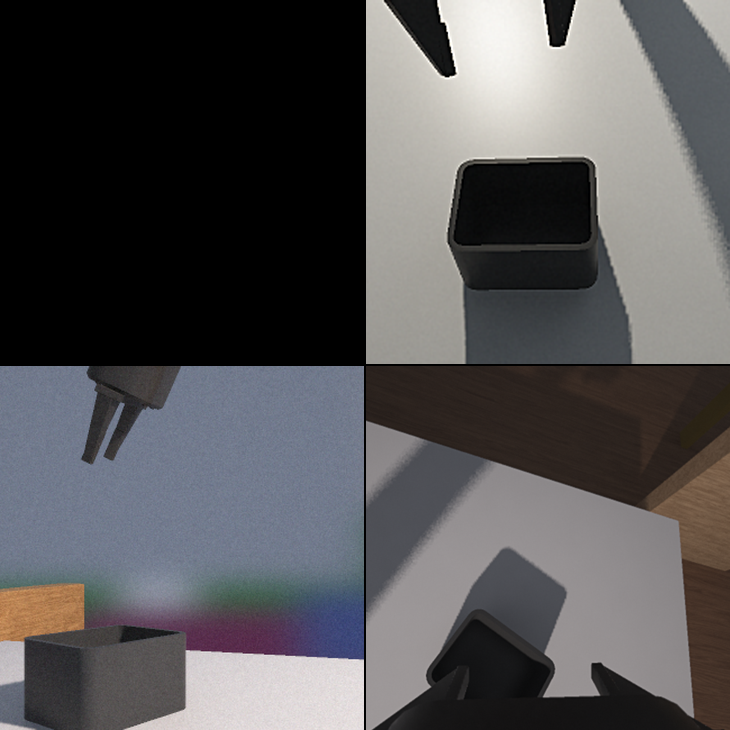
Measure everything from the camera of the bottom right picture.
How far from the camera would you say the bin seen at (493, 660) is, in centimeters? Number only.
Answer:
34.2
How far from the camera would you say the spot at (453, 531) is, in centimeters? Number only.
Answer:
39.6
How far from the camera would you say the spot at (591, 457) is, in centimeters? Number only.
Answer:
192.0
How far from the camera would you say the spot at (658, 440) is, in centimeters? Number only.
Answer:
224.4
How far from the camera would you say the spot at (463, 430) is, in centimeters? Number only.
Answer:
164.3
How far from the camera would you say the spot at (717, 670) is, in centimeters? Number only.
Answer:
157.4
